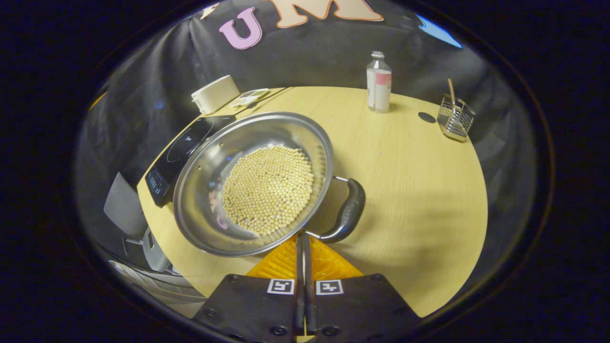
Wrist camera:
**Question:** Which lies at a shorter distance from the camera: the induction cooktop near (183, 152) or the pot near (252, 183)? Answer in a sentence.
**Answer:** Of the pot near (252, 183) and the induction cooktop near (183, 152), the one nearer the lens is the pot.

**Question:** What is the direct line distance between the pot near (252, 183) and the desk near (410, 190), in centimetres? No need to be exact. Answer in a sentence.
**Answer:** The distance of the pot near (252, 183) from the desk near (410, 190) is about 27 centimetres.

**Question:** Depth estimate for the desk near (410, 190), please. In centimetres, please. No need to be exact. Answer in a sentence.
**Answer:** Along the camera's viewing axis, the desk near (410, 190) is 21 centimetres out.

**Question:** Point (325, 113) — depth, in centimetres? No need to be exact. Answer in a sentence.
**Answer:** The camera sees point (325, 113) at a depth of 39 centimetres.

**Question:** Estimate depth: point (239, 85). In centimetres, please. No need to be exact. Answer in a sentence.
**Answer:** The depth at point (239, 85) is 61 centimetres.

